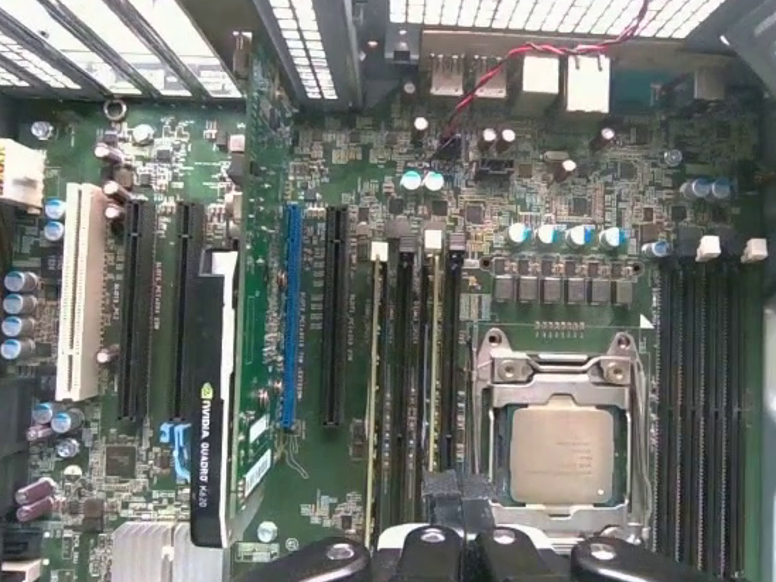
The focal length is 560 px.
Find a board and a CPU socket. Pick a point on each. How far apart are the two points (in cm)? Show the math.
Board: pixel (537, 191), depth ≈ 24.4 cm
CPU socket: pixel (559, 452), depth ≈ 23.3 cm
Gap across the image ≈ 11.1 cm
Depth gap = 24.4 - 23.3 = 1.1 cm
Distance = sqrt(gap across the image^2 + depth gap^2) = sqrt(11.1^2 + 1.1^2) = 11.2 cm
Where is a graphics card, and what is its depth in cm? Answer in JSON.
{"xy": [209, 404], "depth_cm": 16.5}
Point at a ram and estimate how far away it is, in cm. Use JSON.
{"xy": [437, 376], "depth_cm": 23.6}
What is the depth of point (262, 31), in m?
0.171
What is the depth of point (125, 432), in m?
0.231
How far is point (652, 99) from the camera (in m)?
0.245
